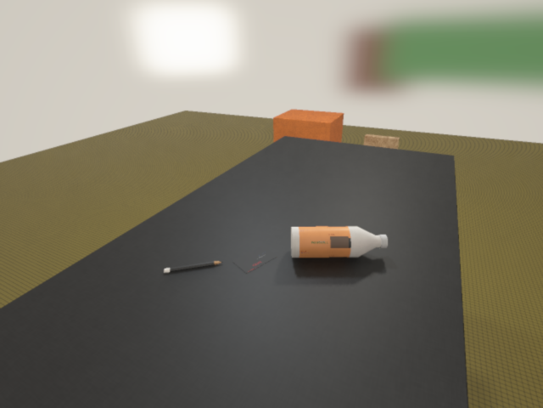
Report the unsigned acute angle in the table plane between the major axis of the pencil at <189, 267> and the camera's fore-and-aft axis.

78°

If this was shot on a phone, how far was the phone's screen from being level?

62°

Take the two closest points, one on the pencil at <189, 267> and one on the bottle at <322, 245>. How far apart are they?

149 mm

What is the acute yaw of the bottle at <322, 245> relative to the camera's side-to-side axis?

1°

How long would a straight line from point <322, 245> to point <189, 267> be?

283 mm

